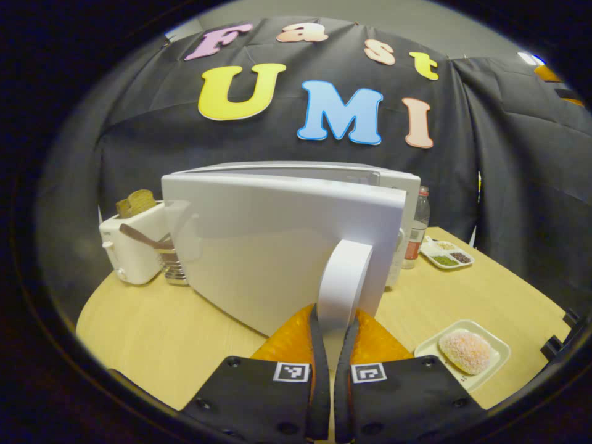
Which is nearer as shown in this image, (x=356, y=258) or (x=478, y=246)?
(x=356, y=258)

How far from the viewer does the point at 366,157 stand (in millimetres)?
754

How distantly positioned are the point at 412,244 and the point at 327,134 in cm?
56.7

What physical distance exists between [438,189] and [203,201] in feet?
3.36

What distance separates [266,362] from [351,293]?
0.06 m

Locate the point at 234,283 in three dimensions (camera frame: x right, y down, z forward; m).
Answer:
(-0.076, 0.081, 0.216)

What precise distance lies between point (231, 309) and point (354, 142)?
77.0 centimetres

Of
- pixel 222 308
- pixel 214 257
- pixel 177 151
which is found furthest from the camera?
pixel 177 151

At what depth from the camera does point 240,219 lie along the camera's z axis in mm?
163

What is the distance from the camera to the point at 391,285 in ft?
1.25

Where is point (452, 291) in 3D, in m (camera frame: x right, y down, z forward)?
(0.354, 0.188, 0.322)

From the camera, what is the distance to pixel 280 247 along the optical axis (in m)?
0.15

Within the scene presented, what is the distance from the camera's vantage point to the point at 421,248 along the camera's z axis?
0.51m

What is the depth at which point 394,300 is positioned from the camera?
0.34 metres

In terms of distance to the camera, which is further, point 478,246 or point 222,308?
point 478,246

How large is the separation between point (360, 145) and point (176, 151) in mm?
753

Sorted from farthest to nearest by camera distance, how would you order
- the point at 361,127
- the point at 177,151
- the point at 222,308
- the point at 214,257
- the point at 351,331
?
the point at 361,127
the point at 177,151
the point at 222,308
the point at 214,257
the point at 351,331

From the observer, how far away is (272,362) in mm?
66

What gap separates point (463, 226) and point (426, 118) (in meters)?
0.72

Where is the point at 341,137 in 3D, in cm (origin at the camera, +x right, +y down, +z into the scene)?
(17.1, -39.0, 70.8)

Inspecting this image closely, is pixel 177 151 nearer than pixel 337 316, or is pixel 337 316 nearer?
pixel 337 316

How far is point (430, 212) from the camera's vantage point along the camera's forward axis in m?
0.82

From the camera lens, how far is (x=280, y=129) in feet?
2.21
